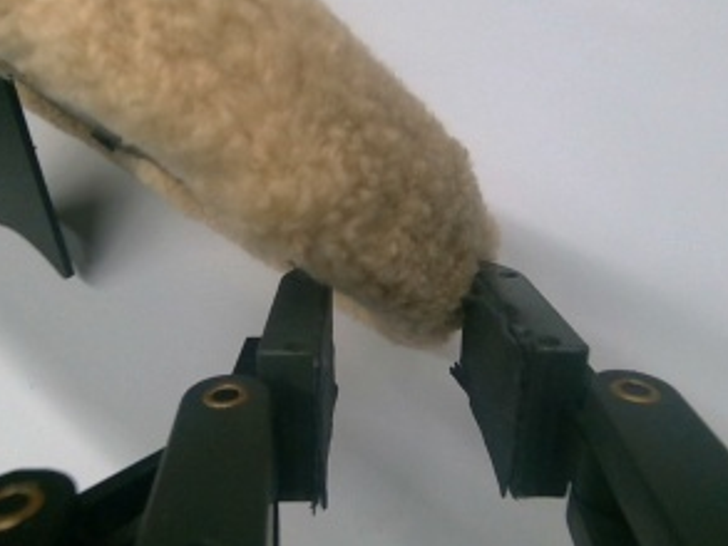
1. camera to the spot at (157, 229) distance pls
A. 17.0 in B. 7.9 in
B
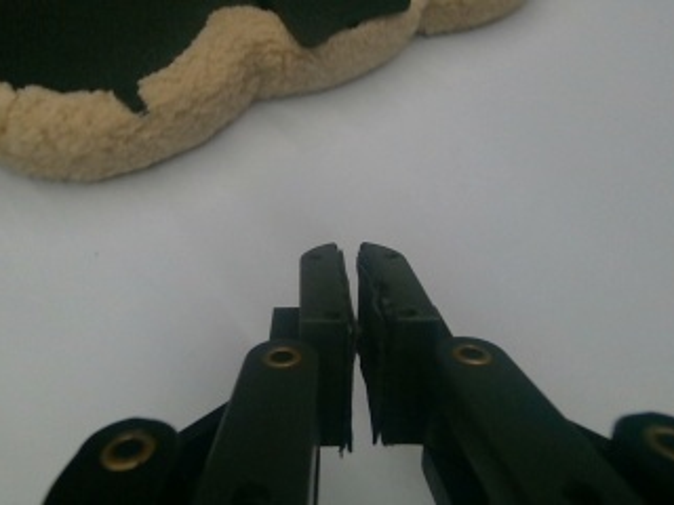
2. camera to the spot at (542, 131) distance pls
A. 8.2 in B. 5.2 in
A
